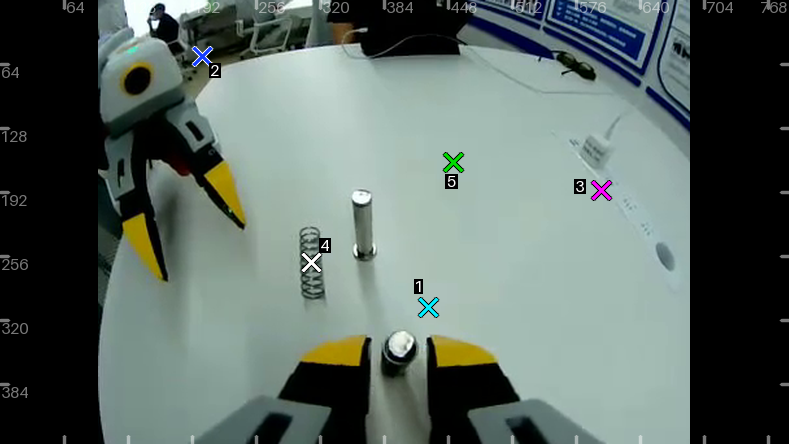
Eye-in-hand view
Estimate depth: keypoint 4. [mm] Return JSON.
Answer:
{"value_mm": 189}
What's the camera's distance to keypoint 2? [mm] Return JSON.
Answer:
{"value_mm": 2854}
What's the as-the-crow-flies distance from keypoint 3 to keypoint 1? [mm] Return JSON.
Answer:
{"value_mm": 264}
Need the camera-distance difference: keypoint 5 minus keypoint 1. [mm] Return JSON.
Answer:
{"value_mm": 97}
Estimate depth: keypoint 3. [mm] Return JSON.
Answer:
{"value_mm": 264}
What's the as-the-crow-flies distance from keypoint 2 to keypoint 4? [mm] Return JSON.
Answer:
{"value_mm": 4688}
